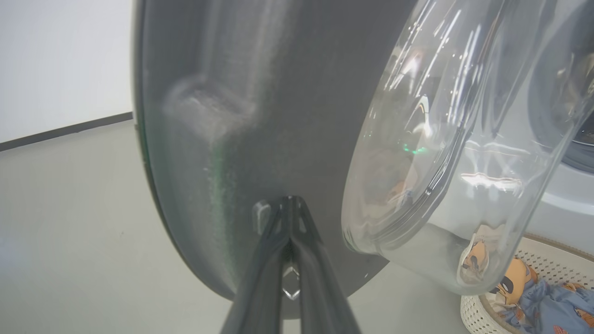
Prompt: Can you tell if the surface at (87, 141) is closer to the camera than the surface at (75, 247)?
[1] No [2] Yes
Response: [1]

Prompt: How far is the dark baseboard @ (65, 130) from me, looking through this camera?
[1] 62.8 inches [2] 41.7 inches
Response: [2]

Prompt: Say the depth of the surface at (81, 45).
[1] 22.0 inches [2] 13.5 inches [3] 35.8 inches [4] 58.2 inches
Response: [3]

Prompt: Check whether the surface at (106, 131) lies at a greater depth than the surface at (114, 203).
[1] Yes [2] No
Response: [1]

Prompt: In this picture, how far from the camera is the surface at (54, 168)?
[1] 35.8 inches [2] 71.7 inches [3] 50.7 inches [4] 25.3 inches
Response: [1]

